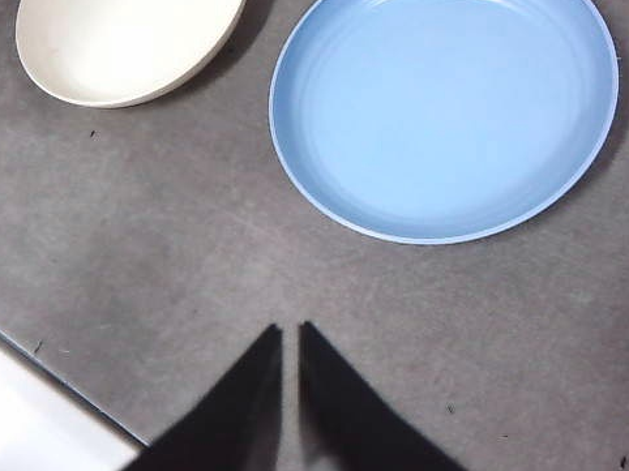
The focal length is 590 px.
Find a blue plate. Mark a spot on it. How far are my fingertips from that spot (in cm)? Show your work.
Where the fingertips would meet: at (293, 343), depth ≈ 12.3 cm
Blue plate: at (444, 89), depth ≈ 36.9 cm
Ahead = object depth - fingertip depth = 36.9 - 12.3 = 24.6 cm
Right of the fingertips ≈ 9.7 cm
Down from the fingertips ≈ -10.0 cm
Total distance = √(ahead² + right² + down²) = √(24.6² + 9.7² + (-10.0)²) = 28.3 cm
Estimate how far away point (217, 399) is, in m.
0.089
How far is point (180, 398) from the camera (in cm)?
35.6
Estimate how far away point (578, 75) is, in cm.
34.1
